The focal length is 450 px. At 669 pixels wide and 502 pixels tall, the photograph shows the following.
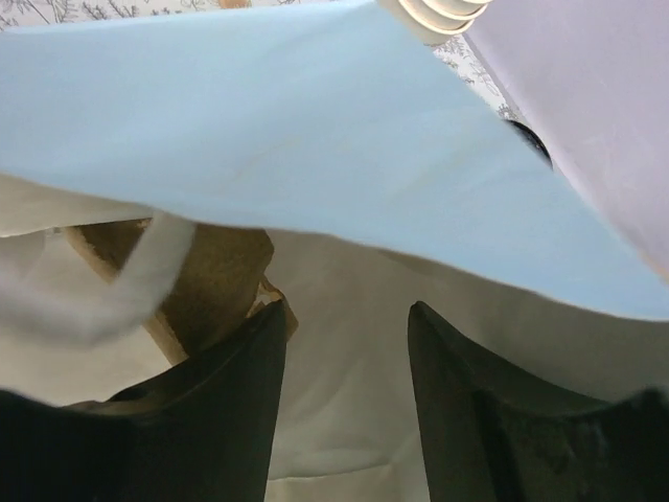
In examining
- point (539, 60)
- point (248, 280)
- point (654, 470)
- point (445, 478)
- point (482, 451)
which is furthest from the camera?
point (539, 60)

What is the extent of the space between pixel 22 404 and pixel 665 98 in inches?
21.86

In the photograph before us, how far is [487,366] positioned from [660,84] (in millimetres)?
484

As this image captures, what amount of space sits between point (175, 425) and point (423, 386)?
0.07 meters

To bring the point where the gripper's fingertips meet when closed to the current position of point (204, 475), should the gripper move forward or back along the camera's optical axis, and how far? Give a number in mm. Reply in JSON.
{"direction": "back", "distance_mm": 79}

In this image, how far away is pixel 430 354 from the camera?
0.11m

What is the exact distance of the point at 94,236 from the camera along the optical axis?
0.11 m

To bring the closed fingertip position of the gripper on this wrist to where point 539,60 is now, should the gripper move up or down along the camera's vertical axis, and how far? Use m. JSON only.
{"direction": "up", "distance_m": 0.233}

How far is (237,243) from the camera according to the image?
0.11 meters

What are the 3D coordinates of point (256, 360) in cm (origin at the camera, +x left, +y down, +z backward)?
(1.8, 2.5, -10.6)

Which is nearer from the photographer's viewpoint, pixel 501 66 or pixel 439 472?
pixel 439 472

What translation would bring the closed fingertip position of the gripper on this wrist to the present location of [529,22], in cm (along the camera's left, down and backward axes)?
(-20.7, -26.7, -33.2)

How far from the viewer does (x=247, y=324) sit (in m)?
0.12

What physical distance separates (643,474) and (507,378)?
0.05 meters

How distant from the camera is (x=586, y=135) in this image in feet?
1.67

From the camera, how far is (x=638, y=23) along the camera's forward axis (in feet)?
1.36

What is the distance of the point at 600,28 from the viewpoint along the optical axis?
438mm

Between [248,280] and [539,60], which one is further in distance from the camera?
[539,60]

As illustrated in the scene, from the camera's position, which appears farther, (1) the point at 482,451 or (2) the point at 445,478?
(2) the point at 445,478

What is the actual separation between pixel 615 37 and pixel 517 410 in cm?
50.7

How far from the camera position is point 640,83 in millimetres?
441

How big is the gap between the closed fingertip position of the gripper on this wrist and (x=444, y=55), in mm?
440

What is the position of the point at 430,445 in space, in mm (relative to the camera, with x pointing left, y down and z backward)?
(-23, 47, -109)

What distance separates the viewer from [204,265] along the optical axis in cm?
10.6

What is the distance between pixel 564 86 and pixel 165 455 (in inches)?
21.97

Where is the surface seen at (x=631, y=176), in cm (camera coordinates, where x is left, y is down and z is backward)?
(-33.7, -8.5, -49.9)

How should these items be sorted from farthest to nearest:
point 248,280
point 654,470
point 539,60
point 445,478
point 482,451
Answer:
point 539,60 → point 248,280 → point 445,478 → point 482,451 → point 654,470
